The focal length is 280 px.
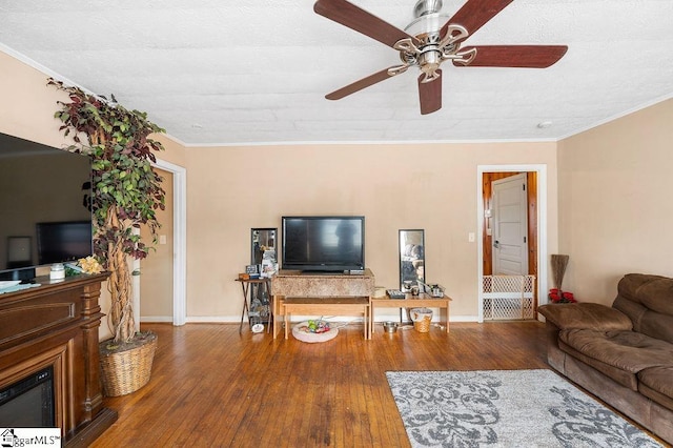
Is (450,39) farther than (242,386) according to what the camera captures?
No

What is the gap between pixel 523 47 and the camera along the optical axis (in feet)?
4.59

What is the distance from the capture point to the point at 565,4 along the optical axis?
1.47 metres

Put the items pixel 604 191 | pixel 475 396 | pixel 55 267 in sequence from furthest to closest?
pixel 604 191 → pixel 475 396 → pixel 55 267

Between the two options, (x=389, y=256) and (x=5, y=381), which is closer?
(x=5, y=381)

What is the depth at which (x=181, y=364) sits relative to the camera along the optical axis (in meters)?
2.69

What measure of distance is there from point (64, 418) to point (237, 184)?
278 cm

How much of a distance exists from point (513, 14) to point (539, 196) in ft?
9.82

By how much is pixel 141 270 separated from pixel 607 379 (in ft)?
16.4

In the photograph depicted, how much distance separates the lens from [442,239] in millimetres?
3801

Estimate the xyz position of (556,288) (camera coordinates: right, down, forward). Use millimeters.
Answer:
(2832, 831, 3586)

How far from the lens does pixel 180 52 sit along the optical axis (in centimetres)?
184

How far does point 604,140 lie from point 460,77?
2.20 metres

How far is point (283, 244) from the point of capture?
3.48 meters

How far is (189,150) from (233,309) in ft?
7.43

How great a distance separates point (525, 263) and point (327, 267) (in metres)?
3.11

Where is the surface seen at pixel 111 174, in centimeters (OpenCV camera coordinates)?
(-168, -37, 208)

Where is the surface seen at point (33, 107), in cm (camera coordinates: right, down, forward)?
(-206, -79, 190)

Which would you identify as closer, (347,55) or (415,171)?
(347,55)

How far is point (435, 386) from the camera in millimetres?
2273

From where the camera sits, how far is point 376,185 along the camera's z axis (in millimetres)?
3811

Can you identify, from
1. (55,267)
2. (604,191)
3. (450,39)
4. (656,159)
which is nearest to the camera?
(450,39)

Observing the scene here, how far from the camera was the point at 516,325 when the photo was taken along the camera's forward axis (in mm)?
3662
